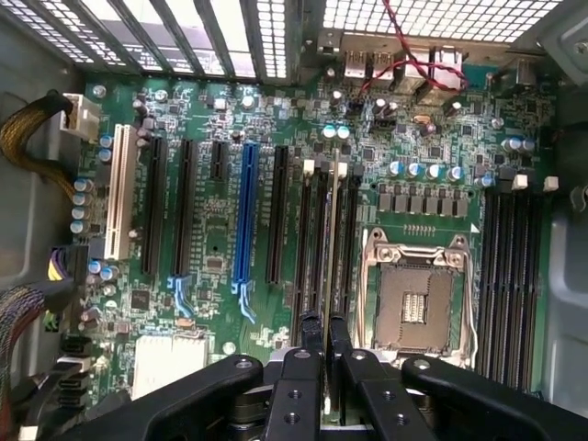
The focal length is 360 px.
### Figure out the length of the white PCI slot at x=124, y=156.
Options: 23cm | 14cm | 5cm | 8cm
8cm

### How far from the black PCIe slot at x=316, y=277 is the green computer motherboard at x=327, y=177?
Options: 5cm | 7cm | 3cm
7cm

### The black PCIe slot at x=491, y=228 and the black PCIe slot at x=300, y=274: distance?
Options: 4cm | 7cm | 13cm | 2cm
13cm

